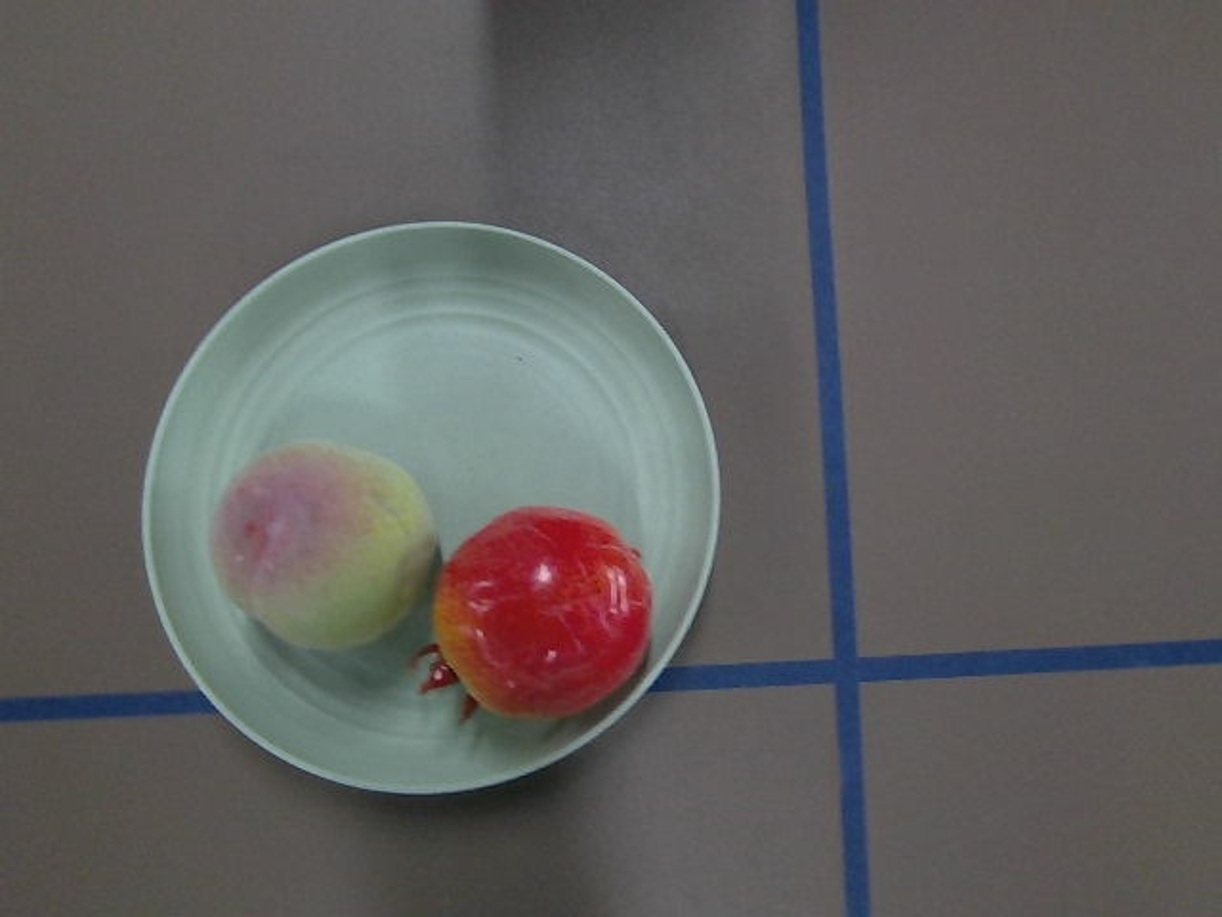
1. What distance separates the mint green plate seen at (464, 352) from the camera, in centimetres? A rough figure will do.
38cm
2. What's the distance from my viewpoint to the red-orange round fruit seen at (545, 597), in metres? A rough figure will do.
0.30m
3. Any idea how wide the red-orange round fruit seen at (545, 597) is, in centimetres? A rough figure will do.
8cm
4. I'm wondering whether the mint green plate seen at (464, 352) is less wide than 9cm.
no
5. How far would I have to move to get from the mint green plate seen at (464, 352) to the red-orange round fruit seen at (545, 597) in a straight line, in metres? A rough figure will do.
0.13m
